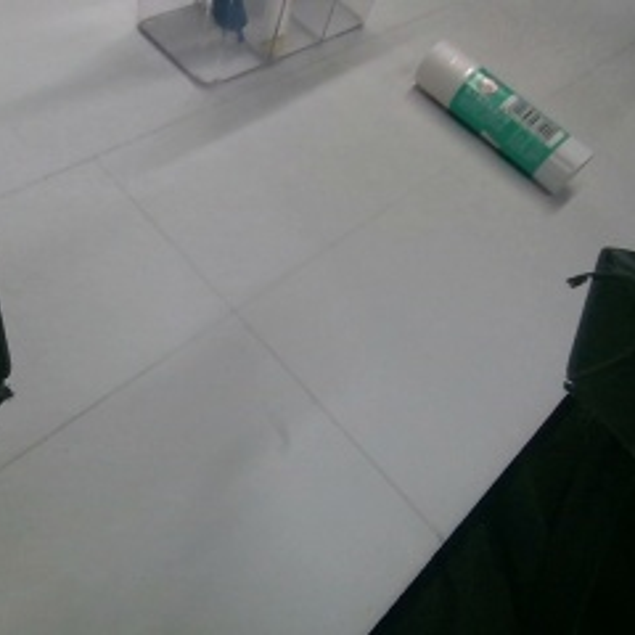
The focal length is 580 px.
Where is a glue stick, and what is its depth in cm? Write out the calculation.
Location: (535, 144)
Edges: (424, 58), (572, 173)
Span in pixels = sqrt((572 - 424)**2 + (173 - 58)**2) = 187 px
Real span ~ 9.5 cm
Depth = focal length * real span / span in pixels = 580 * 9.5 / 187 = 29.5 cm
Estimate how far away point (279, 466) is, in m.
0.192
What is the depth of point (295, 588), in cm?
17.4
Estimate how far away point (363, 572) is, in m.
0.180
